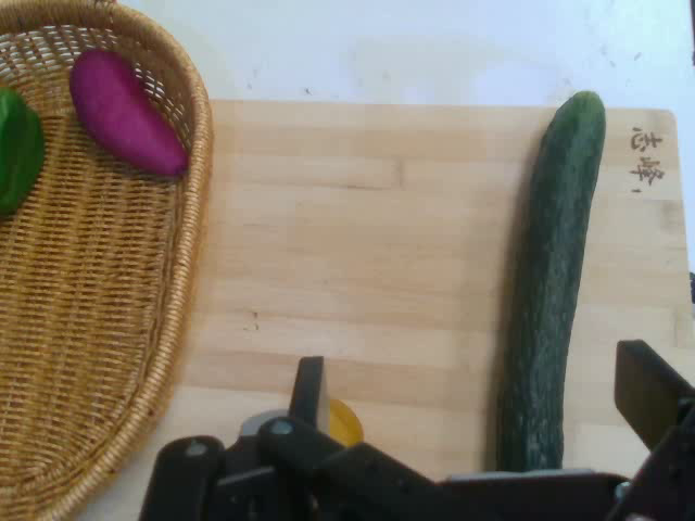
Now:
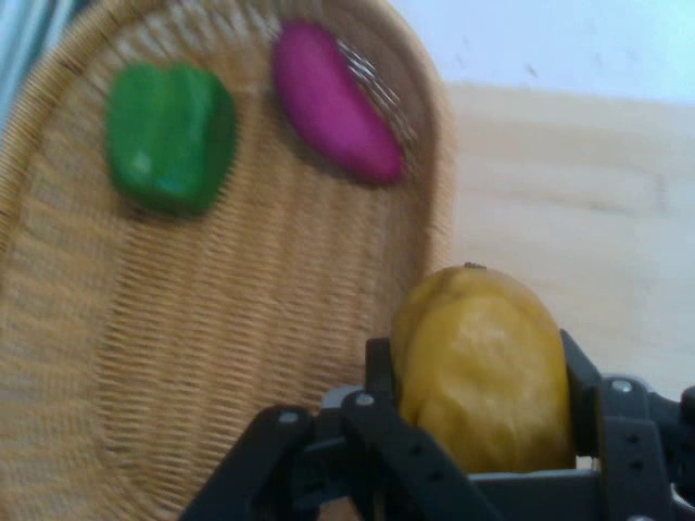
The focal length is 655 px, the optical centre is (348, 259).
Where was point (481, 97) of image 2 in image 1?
[258, 109]
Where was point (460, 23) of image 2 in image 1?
[245, 57]
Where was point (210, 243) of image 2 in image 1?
[13, 242]
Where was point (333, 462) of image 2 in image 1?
moved
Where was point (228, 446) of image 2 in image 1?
[16, 417]
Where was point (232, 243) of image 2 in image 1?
[33, 239]
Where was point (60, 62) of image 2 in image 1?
out of view
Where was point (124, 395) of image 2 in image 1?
out of view
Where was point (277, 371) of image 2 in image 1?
[67, 346]
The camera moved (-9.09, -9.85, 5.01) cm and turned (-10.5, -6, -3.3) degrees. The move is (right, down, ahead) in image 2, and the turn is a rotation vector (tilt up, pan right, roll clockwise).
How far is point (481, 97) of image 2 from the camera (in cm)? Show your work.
In image 1: (258, 109)
Lens distortion: small
Without the rotation = (258, 109) rotated by (10.5, 6, 3.3) degrees = (337, -26)
Disparity in x = 337 - 481 = -144 px
Pixels from centre = 337 - 348 = -11 px
Depth = (focal length · move right - pixels from centre · move ahead) / disparity = (655 · (-9.09) - (-11) · 5.01) / (-144) = (-5953.95 - (-55.11)) / (-144) = -5898.84 / (-144) = 41.0 cm
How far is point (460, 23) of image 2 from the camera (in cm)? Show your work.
In image 1: (245, 57)
Lens distortion: small
Without the rotation = (245, 57) rotated by (10.5, 6, 3.3) degrees = (325, -85)
Disparity in x = 325 - 460 = -135 px
Pixels from centre = 325 - 348 = -23 px
Depth = (focal length · move right - pixels from centre · move ahead) / disparity = (655 · (-9.09) - (-23) · 5.01) / (-135) = (-5953.95 - (-115.23)) / (-135) = -5838.72 / (-135) = 43.2 cm
